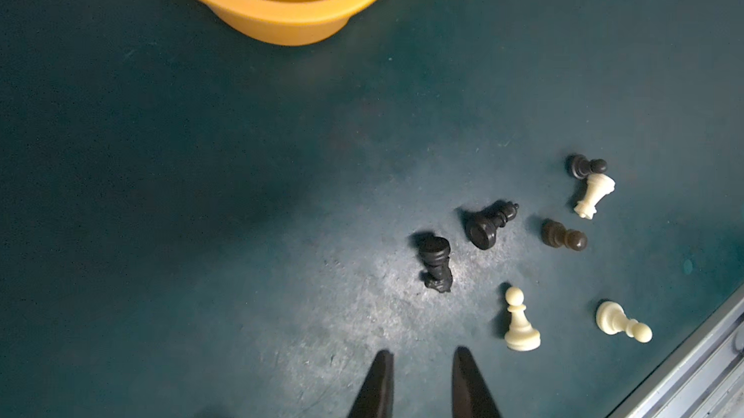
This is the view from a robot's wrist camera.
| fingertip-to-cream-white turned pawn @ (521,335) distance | 4.9 inches. |
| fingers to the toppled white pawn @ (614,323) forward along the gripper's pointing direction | 4.0 inches. |
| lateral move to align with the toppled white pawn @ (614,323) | 5.2 inches right. |
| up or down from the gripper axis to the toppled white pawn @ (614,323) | Down. |
